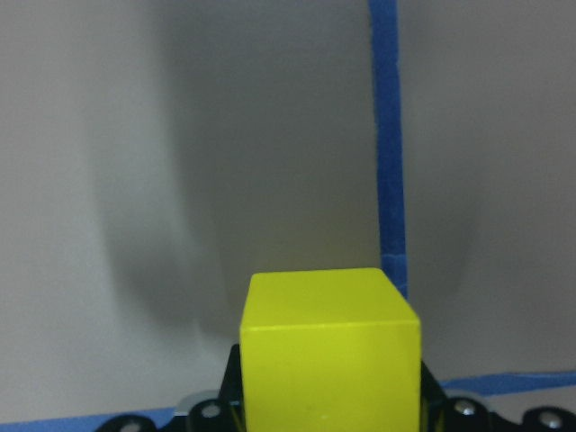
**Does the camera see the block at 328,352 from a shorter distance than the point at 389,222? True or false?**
True.

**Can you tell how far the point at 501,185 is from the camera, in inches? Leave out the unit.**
6.3

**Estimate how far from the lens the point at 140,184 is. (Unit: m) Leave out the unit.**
0.154

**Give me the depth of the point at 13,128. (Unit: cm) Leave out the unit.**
14.9

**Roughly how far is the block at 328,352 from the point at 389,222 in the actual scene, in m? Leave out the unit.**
0.066

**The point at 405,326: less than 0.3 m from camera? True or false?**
True.

